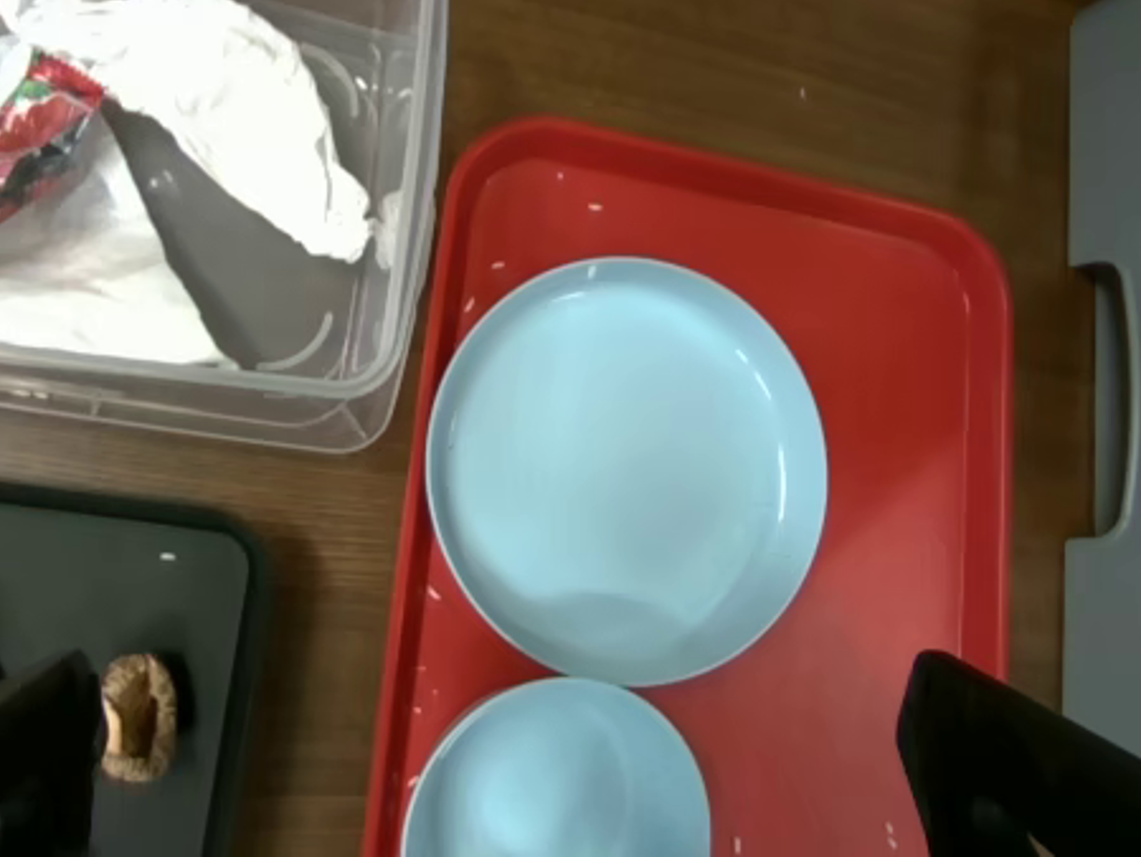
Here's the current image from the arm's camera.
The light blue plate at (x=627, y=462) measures 7.2 inches across.
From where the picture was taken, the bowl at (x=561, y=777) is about 13.5 inches away.
